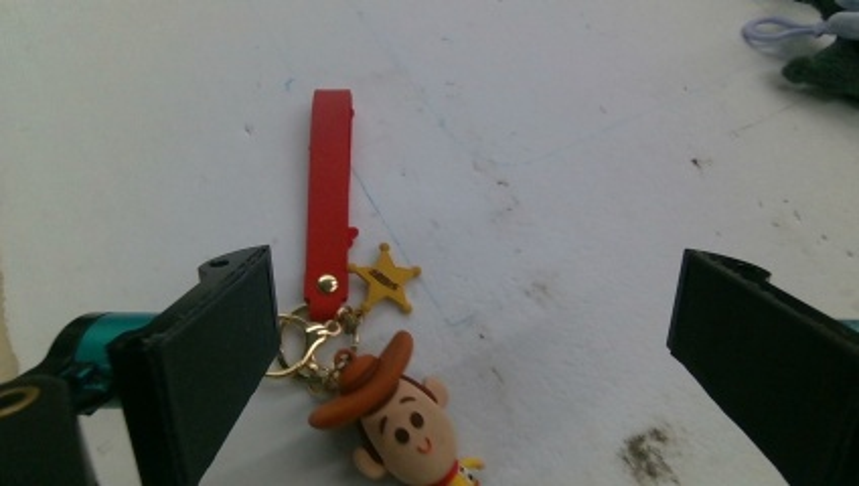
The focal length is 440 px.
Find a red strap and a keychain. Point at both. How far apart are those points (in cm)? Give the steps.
Red strap: pixel (333, 235), depth ≈ 17.7 cm
Keychain: pixel (383, 401), depth ≈ 13.4 cm
Difference in the image plane ≈ 5.7 cm
Depth difference = 17.7 - 13.4 = 4.3 cm
Straight-line distance = √(difference in the image plane² + depth difference²) = √(5.7² + 4.3²) = 7.1 cm
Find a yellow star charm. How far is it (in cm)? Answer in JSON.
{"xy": [385, 278], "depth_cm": 17.4}
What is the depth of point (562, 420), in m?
0.165
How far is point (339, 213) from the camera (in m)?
0.181
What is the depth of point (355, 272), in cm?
17.3
